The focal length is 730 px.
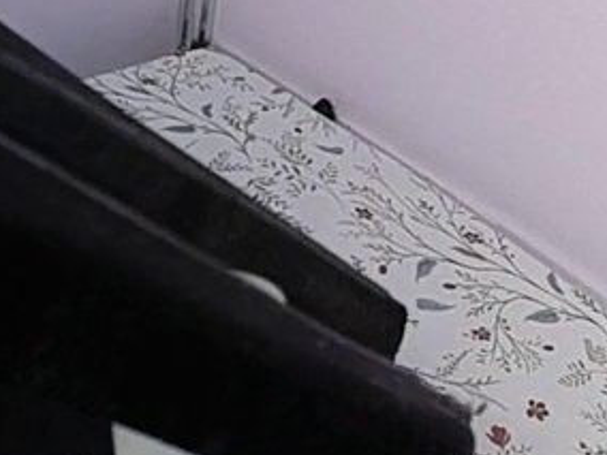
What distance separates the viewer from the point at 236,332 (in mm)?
45

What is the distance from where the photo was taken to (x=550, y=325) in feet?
1.708

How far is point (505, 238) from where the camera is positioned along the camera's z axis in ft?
1.953

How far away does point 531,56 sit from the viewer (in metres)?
0.562

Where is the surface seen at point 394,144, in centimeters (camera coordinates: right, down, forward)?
(8.7, -7.9, 69.2)

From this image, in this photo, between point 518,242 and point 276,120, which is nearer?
point 518,242

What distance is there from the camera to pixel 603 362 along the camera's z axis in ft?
1.645

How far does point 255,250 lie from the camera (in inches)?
2.51

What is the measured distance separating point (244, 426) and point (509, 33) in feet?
1.888

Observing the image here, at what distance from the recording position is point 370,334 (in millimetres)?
69

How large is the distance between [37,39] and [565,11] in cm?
49.3

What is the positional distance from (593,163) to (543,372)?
179 mm

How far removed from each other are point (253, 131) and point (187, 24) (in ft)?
0.773

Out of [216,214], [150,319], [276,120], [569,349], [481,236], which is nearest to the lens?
[150,319]

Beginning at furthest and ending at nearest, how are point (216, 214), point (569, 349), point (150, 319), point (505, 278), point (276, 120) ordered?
point (276, 120)
point (505, 278)
point (569, 349)
point (216, 214)
point (150, 319)

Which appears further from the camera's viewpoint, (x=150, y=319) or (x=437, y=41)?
(x=437, y=41)

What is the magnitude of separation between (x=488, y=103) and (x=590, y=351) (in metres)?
0.225

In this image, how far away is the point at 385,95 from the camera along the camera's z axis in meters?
0.679

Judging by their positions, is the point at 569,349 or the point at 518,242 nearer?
the point at 569,349

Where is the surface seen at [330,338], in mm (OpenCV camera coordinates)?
(2, 8, 52)

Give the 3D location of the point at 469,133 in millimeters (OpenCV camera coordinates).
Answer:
(147, -82, 630)

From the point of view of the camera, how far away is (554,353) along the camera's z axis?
49.8 centimetres

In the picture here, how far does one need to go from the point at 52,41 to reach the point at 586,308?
1.839 feet
